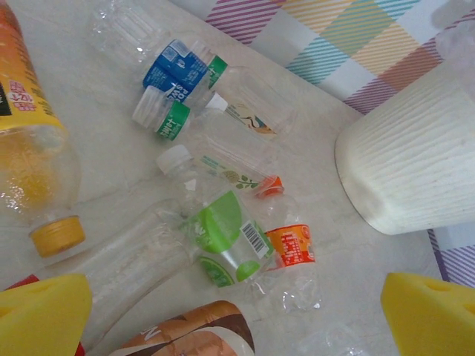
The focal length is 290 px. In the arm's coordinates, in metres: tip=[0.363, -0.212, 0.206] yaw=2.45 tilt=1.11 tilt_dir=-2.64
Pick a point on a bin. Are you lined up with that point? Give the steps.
Bin: pixel (415, 163)
Where the gripper would land if it went straight down: (113, 319)
Gap right in the picture ~ 0.344 m
Gap up in the picture ~ 0.203 m
Picture right, in the arm's axes = (cos(yaw), sin(yaw)) = (cos(2.45), sin(2.45)) = (-0.770, 0.638)
Picture up, in the arm's axes = (-sin(yaw), cos(yaw)) = (-0.638, -0.770)
Move = gap right * picture right + gap up * picture up = 0.344 * (-0.770, 0.638) + 0.203 * (-0.638, -0.770) = (-0.394, 0.063) m
New position = tip + move = (0.363, -0.212) + (-0.394, 0.063) = (-0.031, -0.149) m
Length of the move = sqrt((-0.394)**2 + 0.063**2) = 0.399 m
Lined up (within 0.02 m)? 0.399 >= 0.02, so no
